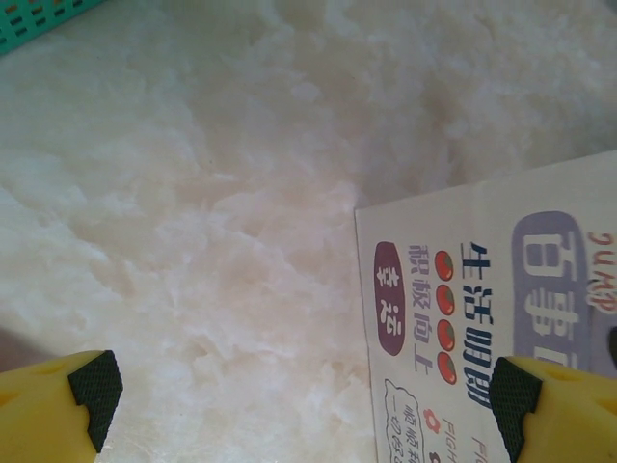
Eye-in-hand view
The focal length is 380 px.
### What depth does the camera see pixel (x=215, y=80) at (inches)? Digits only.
9.5

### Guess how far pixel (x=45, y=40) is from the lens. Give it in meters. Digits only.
0.208

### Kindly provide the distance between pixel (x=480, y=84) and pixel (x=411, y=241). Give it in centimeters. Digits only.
20.0

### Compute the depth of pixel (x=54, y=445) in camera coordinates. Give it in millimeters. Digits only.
72

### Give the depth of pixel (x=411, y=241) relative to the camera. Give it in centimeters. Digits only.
21.1

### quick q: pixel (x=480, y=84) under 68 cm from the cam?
Yep.

